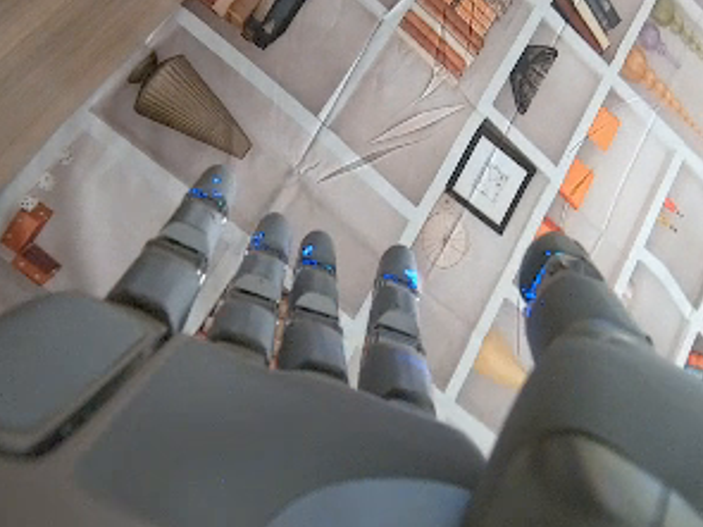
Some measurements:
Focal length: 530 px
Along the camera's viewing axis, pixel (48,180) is 50.1 centimeters out.
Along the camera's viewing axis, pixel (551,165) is 71.8 centimeters out.
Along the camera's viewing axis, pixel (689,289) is 79.1 centimeters out.
